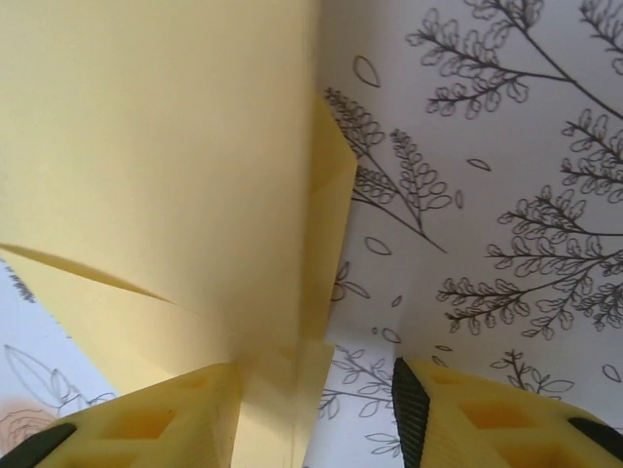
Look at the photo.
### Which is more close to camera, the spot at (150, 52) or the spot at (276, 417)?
The spot at (150, 52).

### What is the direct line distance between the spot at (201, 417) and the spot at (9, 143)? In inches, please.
3.3 inches.

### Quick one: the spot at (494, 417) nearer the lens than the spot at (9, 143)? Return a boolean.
True

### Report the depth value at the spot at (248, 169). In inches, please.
3.4 inches.

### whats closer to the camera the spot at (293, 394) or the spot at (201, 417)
The spot at (201, 417).

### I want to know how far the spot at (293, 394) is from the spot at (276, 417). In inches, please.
0.4 inches.

